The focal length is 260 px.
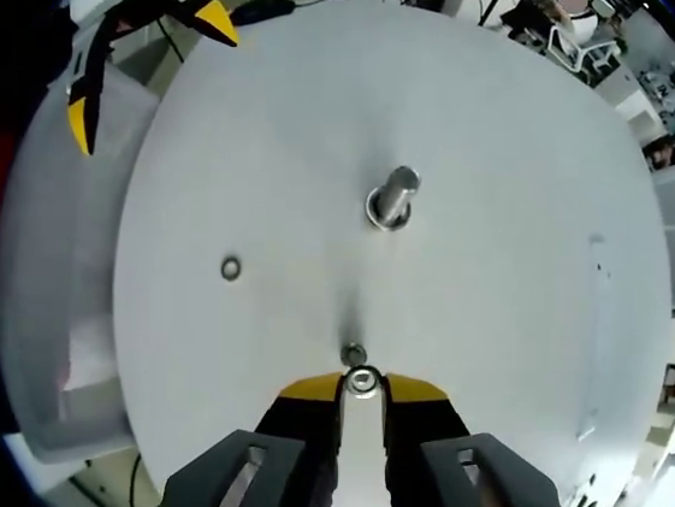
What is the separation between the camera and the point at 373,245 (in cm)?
20.6

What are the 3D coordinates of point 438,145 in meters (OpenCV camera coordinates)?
(0.100, -0.111, 0.227)

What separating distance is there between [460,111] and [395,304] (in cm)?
23.1

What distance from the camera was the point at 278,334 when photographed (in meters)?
0.19

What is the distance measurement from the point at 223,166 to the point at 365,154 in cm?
13.4

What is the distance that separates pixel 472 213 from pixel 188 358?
11.42 inches

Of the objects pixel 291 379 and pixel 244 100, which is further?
pixel 244 100

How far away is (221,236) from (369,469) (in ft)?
0.81

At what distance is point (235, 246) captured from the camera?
0.20 m

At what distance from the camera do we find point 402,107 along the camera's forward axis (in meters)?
0.23

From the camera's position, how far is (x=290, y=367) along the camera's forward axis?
18.6 cm

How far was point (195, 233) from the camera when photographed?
20.5 cm

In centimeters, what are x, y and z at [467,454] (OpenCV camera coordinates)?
(3.5, 5.5, 4.7)

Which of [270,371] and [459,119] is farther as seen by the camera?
[459,119]

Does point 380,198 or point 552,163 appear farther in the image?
point 552,163

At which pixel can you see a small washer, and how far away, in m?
[365, 381], 0.118 m

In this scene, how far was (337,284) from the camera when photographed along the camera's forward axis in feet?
0.65

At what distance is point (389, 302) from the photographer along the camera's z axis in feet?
0.65
